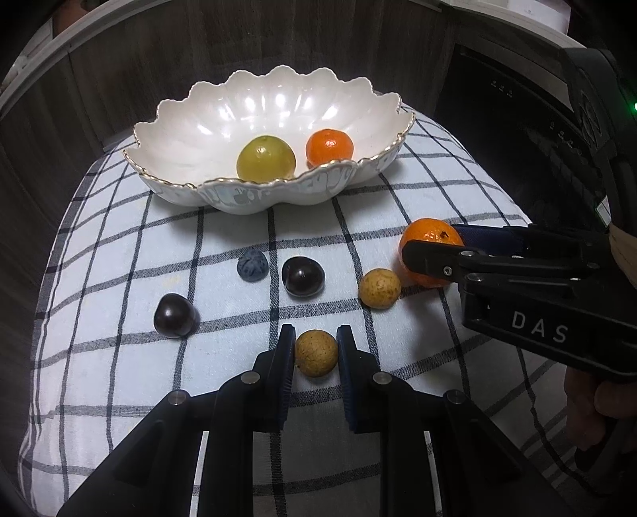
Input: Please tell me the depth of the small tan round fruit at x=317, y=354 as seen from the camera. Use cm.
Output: It's about 10.2 cm away.
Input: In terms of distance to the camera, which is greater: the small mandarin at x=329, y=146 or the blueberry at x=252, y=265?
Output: Looks like the small mandarin.
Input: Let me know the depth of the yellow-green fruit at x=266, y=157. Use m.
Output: Its depth is about 0.169 m.
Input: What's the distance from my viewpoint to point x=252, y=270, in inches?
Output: 6.3 in, roughly.
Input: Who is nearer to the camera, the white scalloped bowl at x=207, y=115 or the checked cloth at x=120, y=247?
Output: Closer: the checked cloth
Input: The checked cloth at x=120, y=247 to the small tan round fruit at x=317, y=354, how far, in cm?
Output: About 20.3 cm, straight-line.
